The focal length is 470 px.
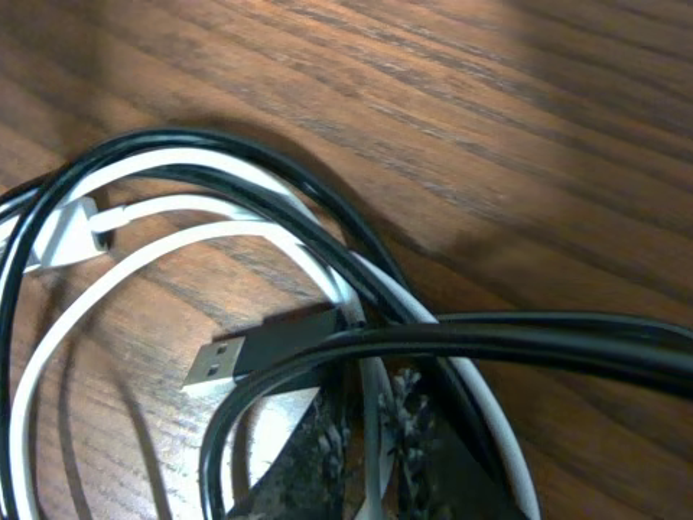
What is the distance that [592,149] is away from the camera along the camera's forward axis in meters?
0.095

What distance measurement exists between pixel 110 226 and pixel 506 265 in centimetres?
8.9

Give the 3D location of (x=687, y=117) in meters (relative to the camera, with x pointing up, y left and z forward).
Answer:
(0.029, -0.069, 0.092)

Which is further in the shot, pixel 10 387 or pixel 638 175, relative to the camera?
pixel 10 387

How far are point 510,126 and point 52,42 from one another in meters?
0.113

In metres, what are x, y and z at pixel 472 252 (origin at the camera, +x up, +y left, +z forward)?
(0.002, -0.027, 0.098)

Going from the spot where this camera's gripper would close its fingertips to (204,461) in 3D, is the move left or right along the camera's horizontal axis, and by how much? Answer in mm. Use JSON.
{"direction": "left", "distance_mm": 33}

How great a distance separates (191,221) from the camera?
10.9 cm

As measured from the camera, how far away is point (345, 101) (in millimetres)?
104

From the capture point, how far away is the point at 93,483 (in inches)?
4.28

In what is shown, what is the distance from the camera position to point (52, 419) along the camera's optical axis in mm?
111

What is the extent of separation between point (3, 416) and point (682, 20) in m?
0.172

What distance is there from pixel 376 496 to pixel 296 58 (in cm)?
9.6

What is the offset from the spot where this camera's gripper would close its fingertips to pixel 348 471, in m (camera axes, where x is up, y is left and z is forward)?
(-0.009, 0.002, 0.001)

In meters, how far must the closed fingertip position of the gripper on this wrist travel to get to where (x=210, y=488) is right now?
0.035

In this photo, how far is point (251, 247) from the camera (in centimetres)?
10.6

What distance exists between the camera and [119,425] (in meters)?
0.108

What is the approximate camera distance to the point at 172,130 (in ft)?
0.341

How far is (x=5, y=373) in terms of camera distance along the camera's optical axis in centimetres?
11.0

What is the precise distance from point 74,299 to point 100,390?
0.022 meters

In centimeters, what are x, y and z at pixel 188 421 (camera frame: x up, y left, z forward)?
(-3.6, 3.5, 10.6)

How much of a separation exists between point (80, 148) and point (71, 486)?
80mm

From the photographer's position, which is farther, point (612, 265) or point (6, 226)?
point (6, 226)

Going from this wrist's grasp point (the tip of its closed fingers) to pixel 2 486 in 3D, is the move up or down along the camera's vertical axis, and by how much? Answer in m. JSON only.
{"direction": "down", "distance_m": 0.017}
